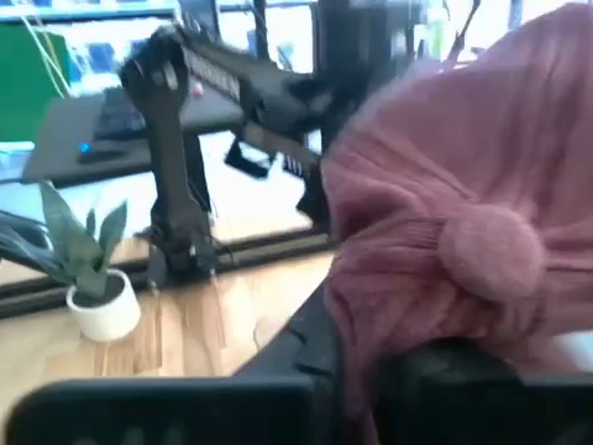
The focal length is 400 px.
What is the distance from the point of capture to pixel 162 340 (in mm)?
684

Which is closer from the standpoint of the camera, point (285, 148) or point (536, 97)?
point (536, 97)

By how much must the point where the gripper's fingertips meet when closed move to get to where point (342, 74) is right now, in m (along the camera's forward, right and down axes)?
(0.197, 0.020, -0.132)

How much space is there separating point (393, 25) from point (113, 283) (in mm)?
609

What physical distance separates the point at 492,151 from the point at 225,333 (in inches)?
25.74

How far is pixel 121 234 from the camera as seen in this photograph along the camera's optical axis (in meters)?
0.66

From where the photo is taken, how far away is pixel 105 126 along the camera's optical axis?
1.21 meters

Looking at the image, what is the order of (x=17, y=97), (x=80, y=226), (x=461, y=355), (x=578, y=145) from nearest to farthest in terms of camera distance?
(x=461, y=355), (x=578, y=145), (x=80, y=226), (x=17, y=97)

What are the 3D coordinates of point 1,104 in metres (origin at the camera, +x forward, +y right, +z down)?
(3.190, -2.278, -0.914)

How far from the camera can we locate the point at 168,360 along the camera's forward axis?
650 millimetres

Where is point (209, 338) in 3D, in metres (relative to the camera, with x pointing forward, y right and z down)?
(0.683, -0.146, 0.195)

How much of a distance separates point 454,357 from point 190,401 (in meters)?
0.04

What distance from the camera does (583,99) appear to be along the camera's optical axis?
8.7 centimetres

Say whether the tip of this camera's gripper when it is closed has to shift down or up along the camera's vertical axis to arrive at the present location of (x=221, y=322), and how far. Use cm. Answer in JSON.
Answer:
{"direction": "down", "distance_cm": 15.6}

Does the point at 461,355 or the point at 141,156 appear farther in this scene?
the point at 141,156

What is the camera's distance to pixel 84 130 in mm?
1212

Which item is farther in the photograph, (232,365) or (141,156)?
(141,156)

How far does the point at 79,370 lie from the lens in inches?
25.37

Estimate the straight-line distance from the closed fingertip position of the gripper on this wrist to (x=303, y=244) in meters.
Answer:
0.75

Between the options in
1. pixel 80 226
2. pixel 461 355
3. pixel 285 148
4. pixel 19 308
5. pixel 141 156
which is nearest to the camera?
pixel 461 355

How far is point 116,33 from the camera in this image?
3.14 meters

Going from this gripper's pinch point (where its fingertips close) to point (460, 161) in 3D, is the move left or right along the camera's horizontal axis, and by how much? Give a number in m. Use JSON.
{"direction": "right", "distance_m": 0.024}

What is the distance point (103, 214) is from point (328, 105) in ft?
1.63

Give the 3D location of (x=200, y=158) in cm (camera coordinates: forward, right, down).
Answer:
(110.6, -25.9, -17.3)

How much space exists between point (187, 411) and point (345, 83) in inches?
11.92

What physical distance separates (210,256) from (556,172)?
0.76 metres

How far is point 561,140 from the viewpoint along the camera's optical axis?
0.09 m
